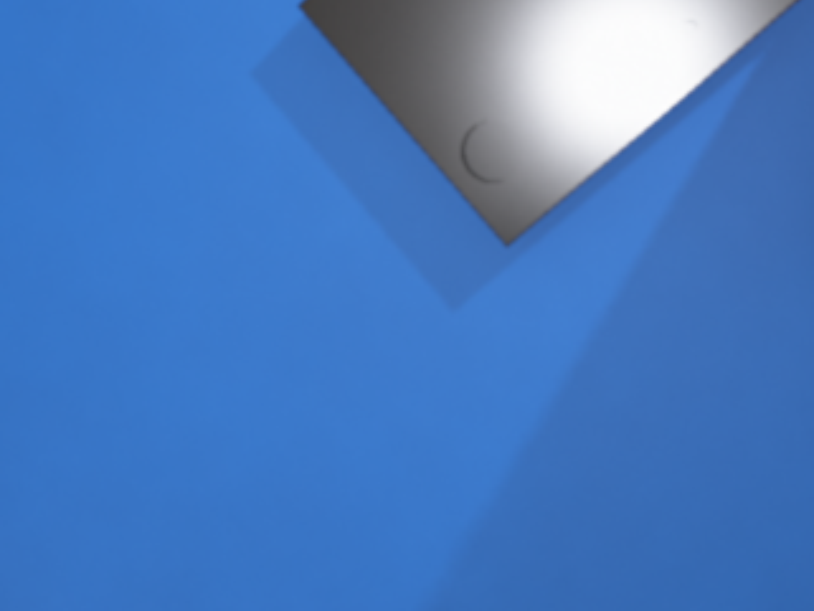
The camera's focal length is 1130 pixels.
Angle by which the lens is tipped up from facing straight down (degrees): 16 deg
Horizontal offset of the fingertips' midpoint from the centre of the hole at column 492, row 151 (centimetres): 6 cm
